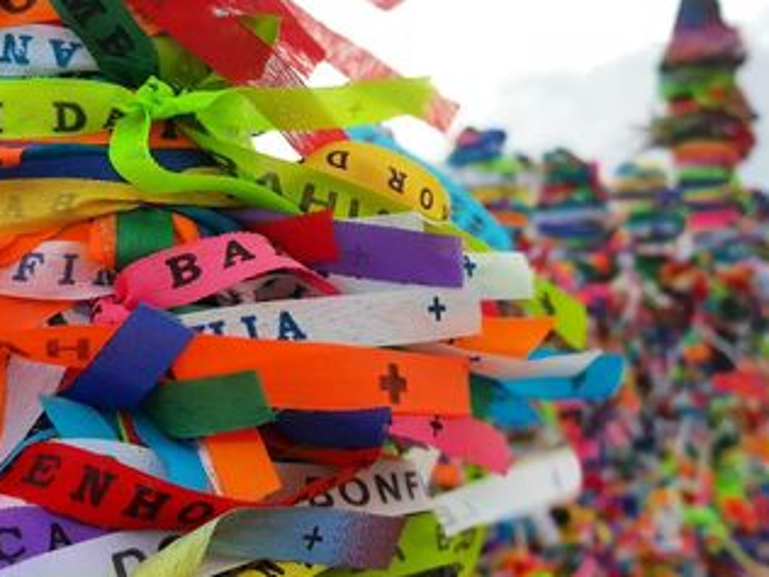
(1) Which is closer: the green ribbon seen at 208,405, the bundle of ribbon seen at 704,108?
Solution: The green ribbon.
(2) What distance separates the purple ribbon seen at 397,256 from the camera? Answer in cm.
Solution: Approx. 61.0 centimetres.
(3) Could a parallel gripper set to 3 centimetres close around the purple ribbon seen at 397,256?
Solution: Yes.
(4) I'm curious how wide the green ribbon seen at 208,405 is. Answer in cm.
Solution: Approx. 1.4 centimetres.
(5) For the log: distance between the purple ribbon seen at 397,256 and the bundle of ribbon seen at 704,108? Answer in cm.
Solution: Approx. 126.8 centimetres.
